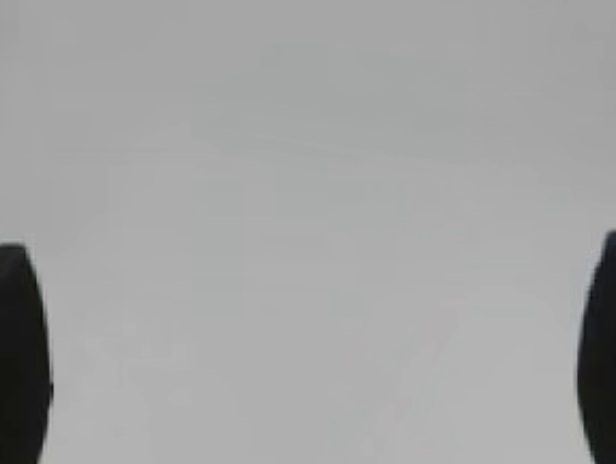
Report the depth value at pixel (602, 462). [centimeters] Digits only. 12.0
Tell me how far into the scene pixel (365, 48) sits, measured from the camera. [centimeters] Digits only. 44.1
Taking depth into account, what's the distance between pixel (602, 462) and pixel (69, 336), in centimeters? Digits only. 26.1
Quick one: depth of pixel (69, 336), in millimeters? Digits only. 356
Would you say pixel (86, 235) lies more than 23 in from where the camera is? no
